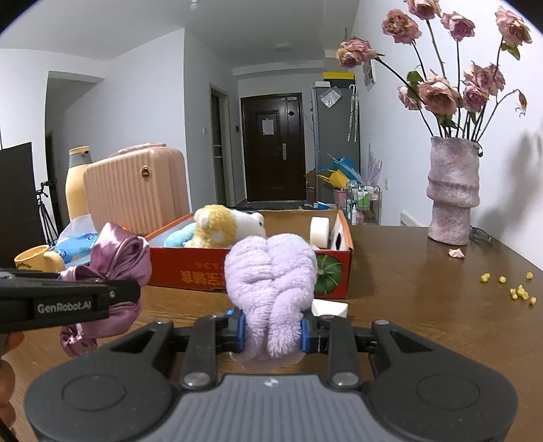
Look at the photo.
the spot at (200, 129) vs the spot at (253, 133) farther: spot at (253, 133)
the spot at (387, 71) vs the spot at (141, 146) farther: spot at (387, 71)
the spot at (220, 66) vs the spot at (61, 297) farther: spot at (220, 66)
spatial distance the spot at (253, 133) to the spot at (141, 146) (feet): 14.3
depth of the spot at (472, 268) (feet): 1.2
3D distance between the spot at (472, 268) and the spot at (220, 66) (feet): 14.5
